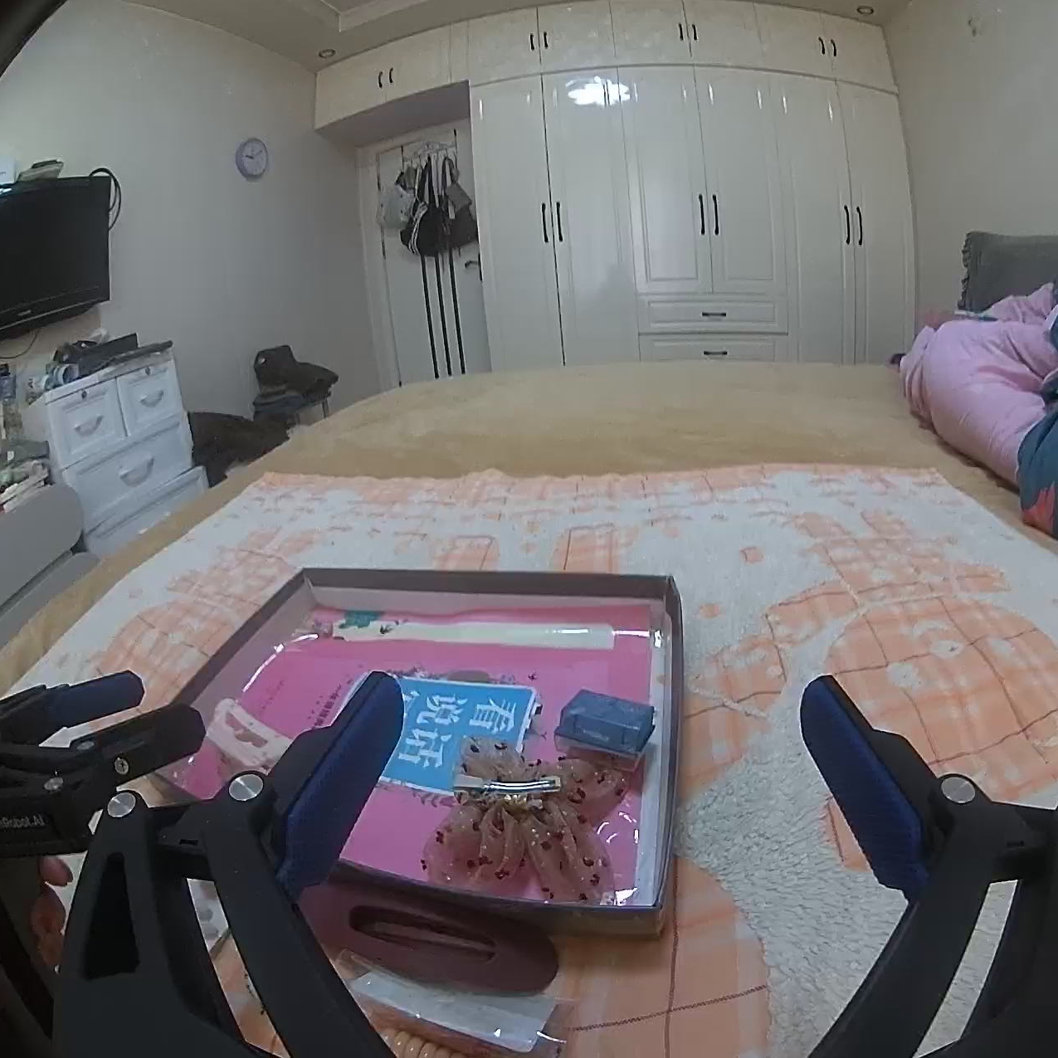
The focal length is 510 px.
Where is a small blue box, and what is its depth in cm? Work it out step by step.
Location: (595, 720)
Endpoints: (561, 714), (650, 735)
Size in pixels = sqrt((650 - 561)^2 + (735 - 714)^2) = 91 px
Real size: about 4.4 cm
Depth = focal length * real size / size in pixels = 510 * 4.4 / 91 = 24.7 cm
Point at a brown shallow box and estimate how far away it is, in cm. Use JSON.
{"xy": [346, 589], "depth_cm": 37.4}
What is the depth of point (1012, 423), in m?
0.510
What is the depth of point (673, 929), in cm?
15.9
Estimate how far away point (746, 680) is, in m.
0.286
